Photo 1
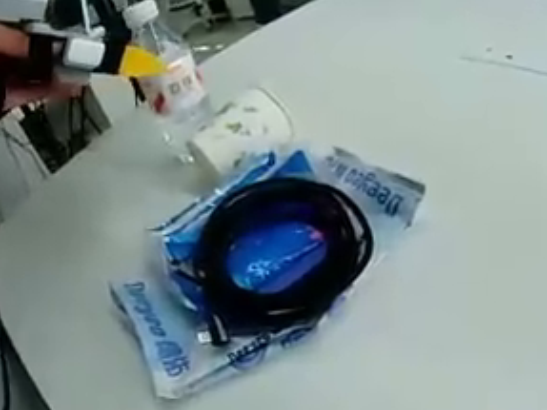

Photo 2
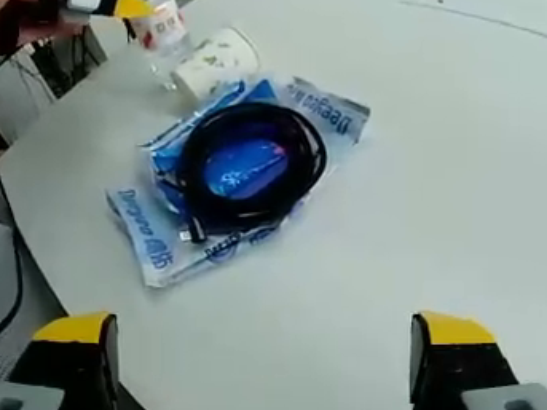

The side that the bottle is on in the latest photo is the left.
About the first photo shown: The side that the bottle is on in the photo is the left.
